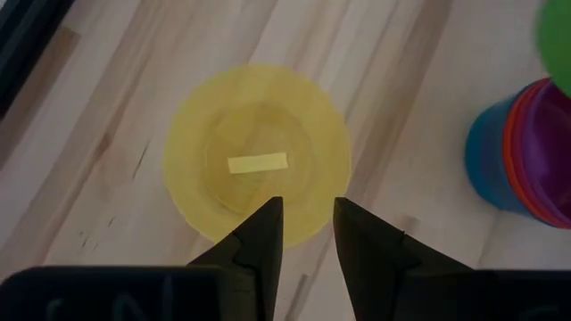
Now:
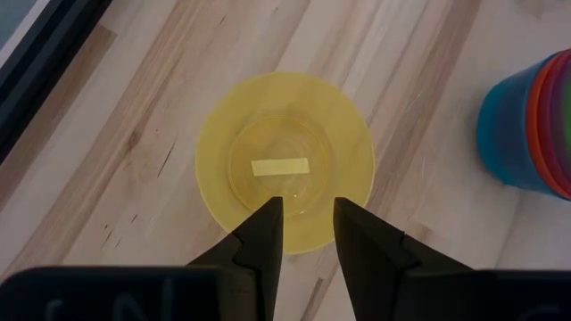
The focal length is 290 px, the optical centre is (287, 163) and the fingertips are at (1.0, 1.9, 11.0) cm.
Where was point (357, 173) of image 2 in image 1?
[335, 167]
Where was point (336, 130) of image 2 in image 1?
[314, 124]
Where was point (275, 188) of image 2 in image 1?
[253, 185]
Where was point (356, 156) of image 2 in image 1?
[334, 150]
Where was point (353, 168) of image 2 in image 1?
[332, 162]
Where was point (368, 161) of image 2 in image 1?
[346, 156]
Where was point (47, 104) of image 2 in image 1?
[13, 110]
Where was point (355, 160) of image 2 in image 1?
[333, 154]
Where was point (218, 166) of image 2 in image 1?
[192, 165]
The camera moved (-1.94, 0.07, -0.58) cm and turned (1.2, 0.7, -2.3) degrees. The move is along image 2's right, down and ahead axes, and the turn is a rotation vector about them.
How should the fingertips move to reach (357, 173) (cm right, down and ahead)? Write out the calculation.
Same point in image 1: (335, 167)
Lens distortion: small
Without the rotation = (335, 167) rotated by (-1.2, -0.7, 2.3) degrees = (331, 175)
Shift in x = 331 - 357 = -26 px
Pixels from centre = 331 - 287 = 44 px
Depth = (focal length * move right - pixels from centre * move ahead) / shift = (290 * (-1.94) - 44 * (-0.58)) / (-26) = (-562.6 - (-25.52)) / (-26) = -537.08 / (-26) = 20.7 cm
Right of the camera = (x - centre x) * depth / focal length = (357 - 287) * 20.7 / 290 = 5.0 cm
Down from the camera = (y - centre y) * depth / focal length = (173 - 163) * 20.7 / 290 = 0.7 cm
From the fingertips = (right, down, depth) - fingertips = (5.0, 0.7, 20.7) - (1.0, 1.9, 11.0) = (4.0, -1.2, 9.7) cm
Is that point where the fingertips would close? no
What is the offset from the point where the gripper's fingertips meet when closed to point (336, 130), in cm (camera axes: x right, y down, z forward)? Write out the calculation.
Same point in image 1: (314, 124)
Lens distortion: small
Without the rotation = (314, 124) rotated by (-1.2, -0.7, 2.3) degrees = (312, 131)
Shift in x = 312 - 336 = -24 px
Pixels from centre = 312 - 287 = 25 px
Depth = (focal length * move right - pixels from centre * move ahead) / shift = (290 * (-1.94) - 25 * (-0.58)) / (-24) = (-562.6 - (-14.5)) / (-24) = -548.1 / (-24) = 22.8 cm
Right of the camera = (x - centre x) * depth / focal length = (336 - 287) * 22.8 / 290 = 3.9 cm
Down from the camera = (y - centre y) * depth / focal length = (130 - 163) * 22.8 / 290 = -2.6 cm
From the fingertips = (right, down, depth) - fingertips = (3.9, -2.6, 22.8) - (1.0, 1.9, 11.0) = (2.9, -4.5, 11.8) cm
Is that point where the fingertips would close? no
